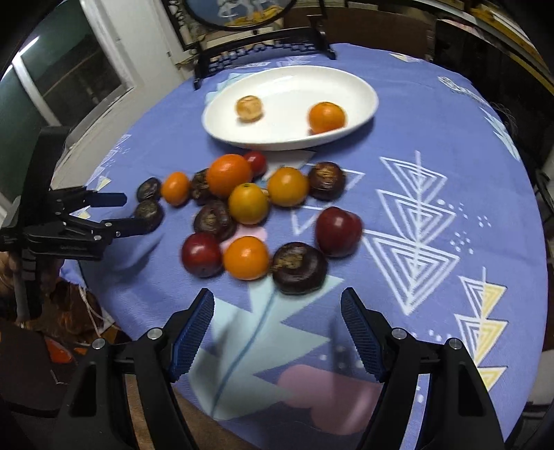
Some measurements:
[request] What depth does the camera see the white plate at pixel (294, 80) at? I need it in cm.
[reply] 32
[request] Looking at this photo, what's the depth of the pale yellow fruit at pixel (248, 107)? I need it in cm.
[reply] 25
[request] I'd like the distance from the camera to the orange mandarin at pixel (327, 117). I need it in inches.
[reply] 8
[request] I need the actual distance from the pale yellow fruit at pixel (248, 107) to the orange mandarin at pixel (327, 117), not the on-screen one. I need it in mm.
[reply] 116
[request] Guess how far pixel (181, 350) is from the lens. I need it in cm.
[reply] 7
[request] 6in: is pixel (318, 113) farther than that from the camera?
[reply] yes
